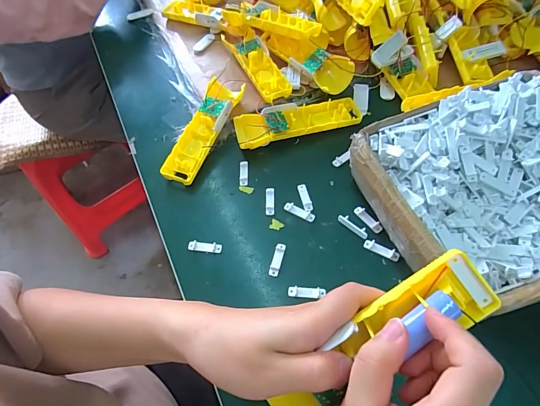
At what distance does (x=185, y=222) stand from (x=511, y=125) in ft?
1.175

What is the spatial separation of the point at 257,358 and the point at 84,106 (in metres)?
0.820

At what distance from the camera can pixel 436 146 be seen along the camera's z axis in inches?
13.88

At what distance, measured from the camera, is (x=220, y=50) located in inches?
22.93

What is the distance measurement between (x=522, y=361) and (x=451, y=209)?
144 millimetres

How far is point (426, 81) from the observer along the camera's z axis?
0.481 meters

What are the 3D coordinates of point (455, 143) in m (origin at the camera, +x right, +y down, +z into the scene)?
(0.188, -0.061, 0.358)

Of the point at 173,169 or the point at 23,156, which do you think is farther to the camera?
the point at 23,156

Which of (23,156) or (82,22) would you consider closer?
(82,22)

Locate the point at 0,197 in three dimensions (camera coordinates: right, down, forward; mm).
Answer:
(-1060, -23, 1387)

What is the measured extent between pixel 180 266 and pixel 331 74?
13.23 inches

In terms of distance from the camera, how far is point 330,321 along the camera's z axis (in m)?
0.213

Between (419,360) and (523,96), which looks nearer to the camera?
(419,360)

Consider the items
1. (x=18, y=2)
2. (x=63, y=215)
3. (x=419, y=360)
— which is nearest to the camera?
(x=419, y=360)

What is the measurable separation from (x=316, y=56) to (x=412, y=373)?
0.426m

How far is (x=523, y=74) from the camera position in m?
0.385

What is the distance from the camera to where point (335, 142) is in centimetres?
46.6

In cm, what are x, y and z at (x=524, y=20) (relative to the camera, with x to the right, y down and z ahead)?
(35.6, -25.5, 49.3)

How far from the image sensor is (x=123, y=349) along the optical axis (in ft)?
0.866

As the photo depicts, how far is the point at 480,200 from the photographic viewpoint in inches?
14.05

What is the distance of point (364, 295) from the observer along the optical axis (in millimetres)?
228

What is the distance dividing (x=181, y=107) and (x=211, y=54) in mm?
122

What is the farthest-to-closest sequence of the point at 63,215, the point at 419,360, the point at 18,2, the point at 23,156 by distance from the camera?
the point at 63,215
the point at 23,156
the point at 18,2
the point at 419,360
